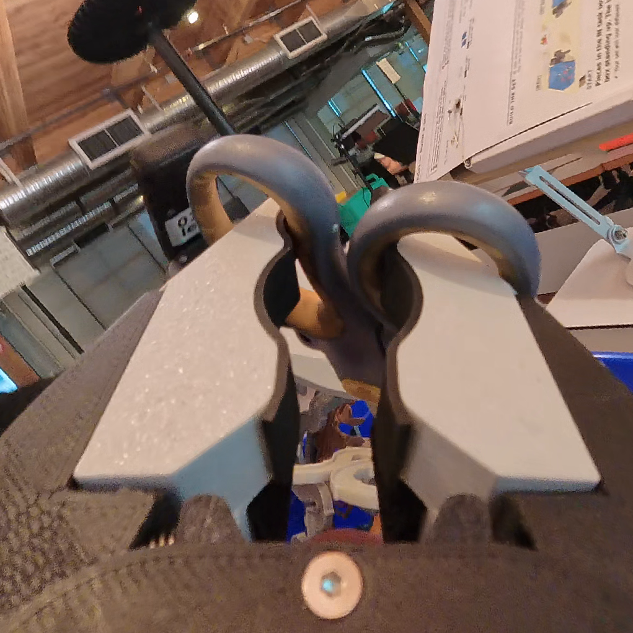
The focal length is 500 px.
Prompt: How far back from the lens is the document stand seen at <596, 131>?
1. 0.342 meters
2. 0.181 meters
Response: 1. 0.342 meters

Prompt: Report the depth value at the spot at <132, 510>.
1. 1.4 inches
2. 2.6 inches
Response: 2. 2.6 inches

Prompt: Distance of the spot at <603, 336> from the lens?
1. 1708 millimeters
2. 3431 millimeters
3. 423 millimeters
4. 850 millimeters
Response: 3. 423 millimeters

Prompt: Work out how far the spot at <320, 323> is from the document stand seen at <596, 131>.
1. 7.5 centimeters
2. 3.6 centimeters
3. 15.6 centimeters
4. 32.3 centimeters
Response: 4. 32.3 centimeters

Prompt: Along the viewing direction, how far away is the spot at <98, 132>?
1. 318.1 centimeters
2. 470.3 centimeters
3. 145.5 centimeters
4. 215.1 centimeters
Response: 2. 470.3 centimeters

